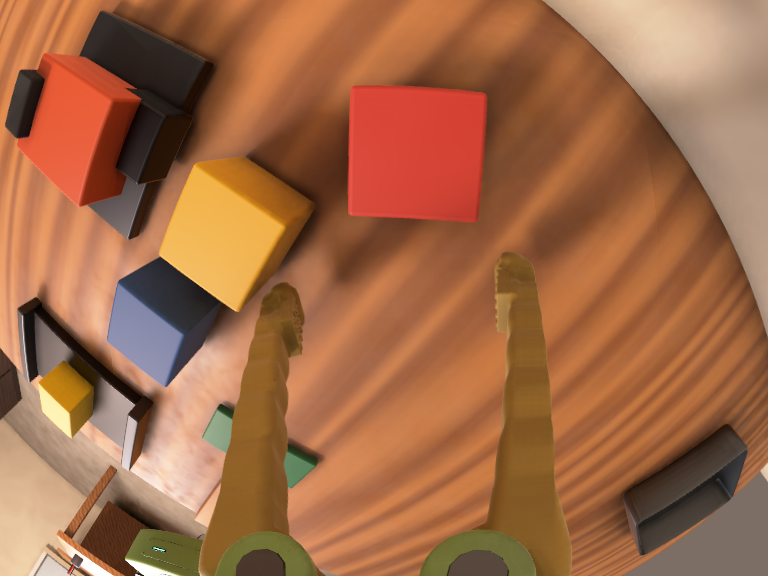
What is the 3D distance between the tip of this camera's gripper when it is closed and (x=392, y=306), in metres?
0.028

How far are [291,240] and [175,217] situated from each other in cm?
6.0

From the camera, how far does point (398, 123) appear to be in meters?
0.116

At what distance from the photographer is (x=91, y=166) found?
121mm

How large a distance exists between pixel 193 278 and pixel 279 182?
65 mm

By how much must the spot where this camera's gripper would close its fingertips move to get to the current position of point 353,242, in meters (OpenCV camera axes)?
(-0.023, -0.025, 0.013)

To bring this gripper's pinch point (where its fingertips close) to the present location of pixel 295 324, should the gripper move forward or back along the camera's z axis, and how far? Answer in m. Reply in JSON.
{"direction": "back", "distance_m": 0.026}

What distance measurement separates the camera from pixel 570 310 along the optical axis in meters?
0.194

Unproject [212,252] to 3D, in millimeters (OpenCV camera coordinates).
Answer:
(-74, -15, 139)

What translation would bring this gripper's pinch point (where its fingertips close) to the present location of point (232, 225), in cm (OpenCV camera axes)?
(-6.9, -2.6, -3.9)

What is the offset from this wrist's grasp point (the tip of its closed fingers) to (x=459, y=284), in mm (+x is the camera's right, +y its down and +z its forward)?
(36, -3, 18)

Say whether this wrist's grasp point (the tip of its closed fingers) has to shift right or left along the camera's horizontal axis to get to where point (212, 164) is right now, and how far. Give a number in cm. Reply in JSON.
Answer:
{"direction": "left", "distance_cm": 8.0}

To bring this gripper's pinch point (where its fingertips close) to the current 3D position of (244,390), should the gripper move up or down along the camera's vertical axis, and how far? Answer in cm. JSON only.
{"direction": "down", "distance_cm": 3.1}

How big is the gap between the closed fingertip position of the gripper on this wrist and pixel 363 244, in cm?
3.2

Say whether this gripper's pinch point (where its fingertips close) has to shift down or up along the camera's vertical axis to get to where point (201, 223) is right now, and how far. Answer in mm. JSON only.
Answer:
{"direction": "up", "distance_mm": 28}

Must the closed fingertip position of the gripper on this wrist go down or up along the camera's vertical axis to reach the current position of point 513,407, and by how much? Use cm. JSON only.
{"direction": "down", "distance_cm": 2.7}

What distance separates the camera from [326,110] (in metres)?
0.160

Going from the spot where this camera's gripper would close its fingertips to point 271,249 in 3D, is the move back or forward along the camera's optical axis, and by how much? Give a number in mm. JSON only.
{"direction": "back", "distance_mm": 36}

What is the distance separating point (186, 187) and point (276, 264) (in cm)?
6.3

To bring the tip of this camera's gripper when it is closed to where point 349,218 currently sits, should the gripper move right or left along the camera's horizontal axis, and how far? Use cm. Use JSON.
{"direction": "left", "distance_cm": 2.4}
